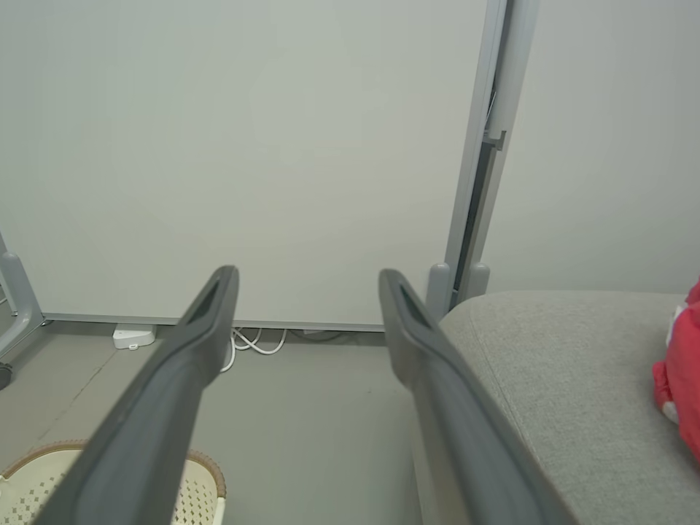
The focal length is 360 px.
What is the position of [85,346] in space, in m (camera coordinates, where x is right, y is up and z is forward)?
(-0.651, -0.209, 0.807)

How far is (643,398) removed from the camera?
0.291 m

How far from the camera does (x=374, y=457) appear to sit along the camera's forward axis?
2.052ft

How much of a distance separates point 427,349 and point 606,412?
11.37 inches

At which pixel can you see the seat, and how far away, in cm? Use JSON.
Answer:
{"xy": [562, 378], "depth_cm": 32.2}

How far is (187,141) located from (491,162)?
21.80 inches

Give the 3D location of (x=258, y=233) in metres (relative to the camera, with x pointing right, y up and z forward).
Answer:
(-0.188, 0.059, 0.713)

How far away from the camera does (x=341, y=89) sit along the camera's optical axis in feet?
1.964

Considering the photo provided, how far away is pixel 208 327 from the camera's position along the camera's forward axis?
80 millimetres

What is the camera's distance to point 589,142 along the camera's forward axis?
649 millimetres

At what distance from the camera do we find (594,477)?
245 mm

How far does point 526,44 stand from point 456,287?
462 mm

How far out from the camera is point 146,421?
6.0 cm

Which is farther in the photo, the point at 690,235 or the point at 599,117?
the point at 690,235

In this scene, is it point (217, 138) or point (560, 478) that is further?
point (217, 138)

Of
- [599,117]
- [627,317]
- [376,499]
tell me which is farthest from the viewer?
[599,117]

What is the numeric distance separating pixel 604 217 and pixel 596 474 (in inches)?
23.92

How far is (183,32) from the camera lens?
0.546m
